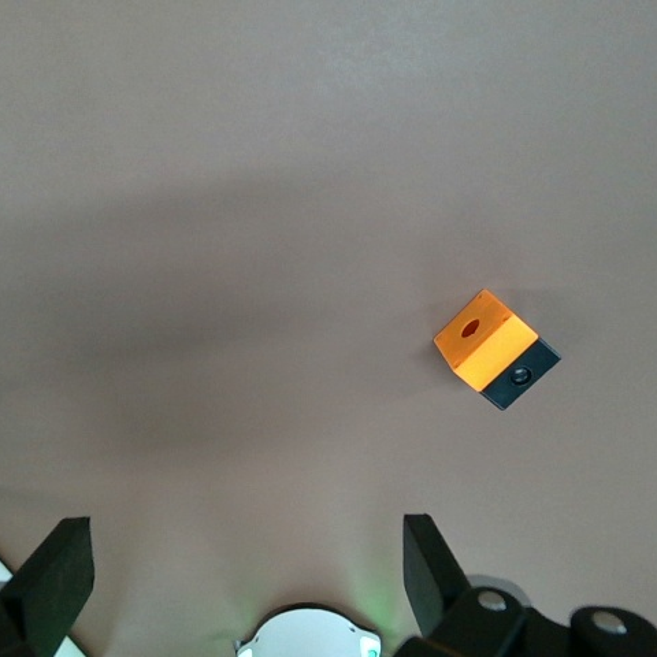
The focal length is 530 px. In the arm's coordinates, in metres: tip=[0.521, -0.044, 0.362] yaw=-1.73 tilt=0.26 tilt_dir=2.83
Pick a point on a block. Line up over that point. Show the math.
Block: pixel (490, 348)
Spot straight below the gripper: (281, 255)
Offset right in the image ≈ 0.181 m
Offset up in the image ≈ -0.065 m
Image right, in the arm's axes = (cos(yaw), sin(yaw)) = (cos(-1.73), sin(-1.73)) = (-0.159, -0.987)
Image up, in the arm's axes = (-sin(yaw), cos(yaw)) = (0.987, -0.159)
Move = offset right · image right + offset up · image up = 0.181 · (-0.159, -0.987) + (-0.065) · (0.987, -0.159) = (-0.093, -0.168) m
New position = tip + move = (0.521, -0.044) + (-0.093, -0.168) = (0.428, -0.212) m
Distance to move = √((-0.093)² + (-0.168)²) = 0.192 m
Lined up before moving (within 0.02 m)? 0.192 ≥ 0.02, so no
